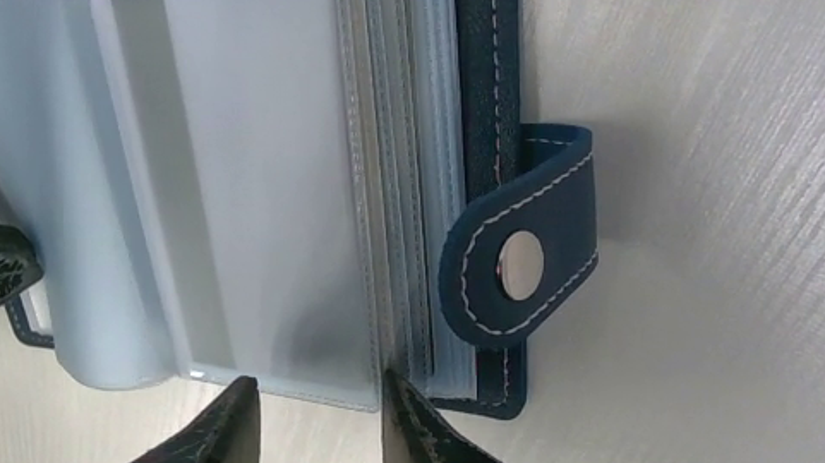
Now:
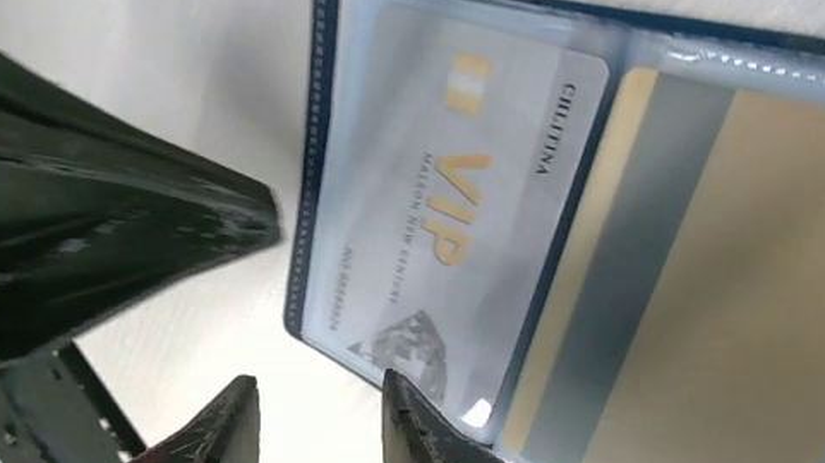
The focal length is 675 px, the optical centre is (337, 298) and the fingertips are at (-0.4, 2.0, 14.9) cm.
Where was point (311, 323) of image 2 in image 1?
[37, 323]
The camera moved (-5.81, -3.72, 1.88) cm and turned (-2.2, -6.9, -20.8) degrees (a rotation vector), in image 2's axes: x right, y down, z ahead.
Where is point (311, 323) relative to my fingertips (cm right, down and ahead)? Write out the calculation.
Same point in image 1: (37, 323)
Lens distortion: small
Corrected for the turn = (37, 323) rotated by (2.2, 6.9, 20.8) degrees = (142, 208)
Parallax in x = 142 - 311 = -169 px
Pixels from centre = 142 - 337 = -195 px
Depth = (focal length * move right - pixels from centre * move ahead) / parallax = (675 * (-5.81) - (-195) * 1.88) / (-169) = (-3921.75 - (-366.6)) / (-169) = -3555.15 / (-169) = 21.0 cm
Right of the camera = (x - centre x) * depth / focal length = (311 - 337) * 21.0 / 675 = -0.8 cm
Down from the camera = (y - centre y) * depth / focal length = (323 - 298) * 21.0 / 675 = 0.8 cm
From the fingertips = (right, down, depth) - fingertips = (-0.8, 0.8, 21.0) - (-0.4, 2.0, 14.9) = (-0.4, -1.2, 6.1) cm
Between the fingers? no
